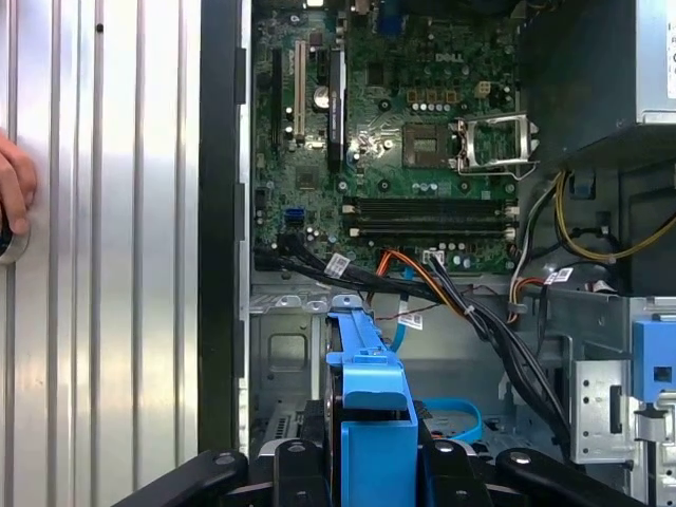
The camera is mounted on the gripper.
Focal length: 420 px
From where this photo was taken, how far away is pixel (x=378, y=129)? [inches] 15.3
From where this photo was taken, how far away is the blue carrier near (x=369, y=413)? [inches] 4.9
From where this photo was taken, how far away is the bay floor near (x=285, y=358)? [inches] 15.6
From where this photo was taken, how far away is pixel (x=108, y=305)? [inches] 15.5
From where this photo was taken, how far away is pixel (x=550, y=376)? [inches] 15.7
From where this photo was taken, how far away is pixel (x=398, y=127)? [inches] 15.3
